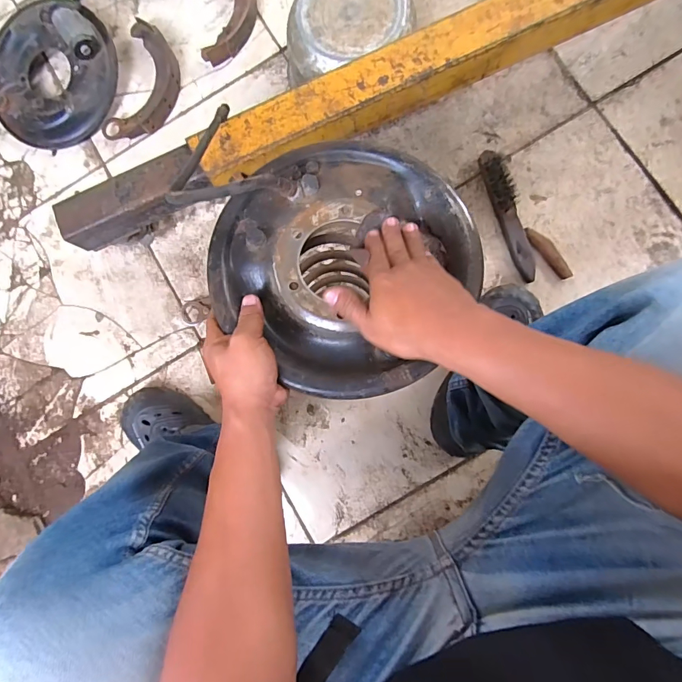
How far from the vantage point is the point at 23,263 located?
0.752 m

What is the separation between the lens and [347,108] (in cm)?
56.4

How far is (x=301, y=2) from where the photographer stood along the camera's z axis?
0.614 metres

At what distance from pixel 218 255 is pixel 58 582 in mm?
296

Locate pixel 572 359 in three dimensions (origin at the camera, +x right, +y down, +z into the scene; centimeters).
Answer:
(14.8, 1.1, 27.2)

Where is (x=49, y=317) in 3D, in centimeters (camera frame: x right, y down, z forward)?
(-55.1, -4.4, 74.1)

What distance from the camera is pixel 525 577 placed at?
323mm

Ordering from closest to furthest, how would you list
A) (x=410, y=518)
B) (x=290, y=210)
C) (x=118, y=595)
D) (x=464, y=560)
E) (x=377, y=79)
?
(x=118, y=595)
(x=464, y=560)
(x=290, y=210)
(x=377, y=79)
(x=410, y=518)

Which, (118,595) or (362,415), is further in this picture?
(362,415)

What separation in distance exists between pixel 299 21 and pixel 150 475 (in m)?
0.681

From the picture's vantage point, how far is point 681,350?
29.5 centimetres

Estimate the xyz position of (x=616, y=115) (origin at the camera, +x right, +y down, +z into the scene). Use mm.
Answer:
(470, -388, 719)

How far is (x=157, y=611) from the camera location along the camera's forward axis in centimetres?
29.1

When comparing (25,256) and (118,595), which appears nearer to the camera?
(118,595)

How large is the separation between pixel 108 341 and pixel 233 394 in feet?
1.653

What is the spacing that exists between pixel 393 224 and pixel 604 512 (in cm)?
29.8

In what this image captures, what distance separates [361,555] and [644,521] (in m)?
0.228

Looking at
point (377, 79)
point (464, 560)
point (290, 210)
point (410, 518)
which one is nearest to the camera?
point (464, 560)

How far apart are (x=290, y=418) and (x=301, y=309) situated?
34.9 centimetres

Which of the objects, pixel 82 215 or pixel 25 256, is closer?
pixel 82 215

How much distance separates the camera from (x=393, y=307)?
13.18 inches

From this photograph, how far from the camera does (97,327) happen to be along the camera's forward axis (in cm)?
73.0

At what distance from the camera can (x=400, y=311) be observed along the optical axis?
13.00 inches
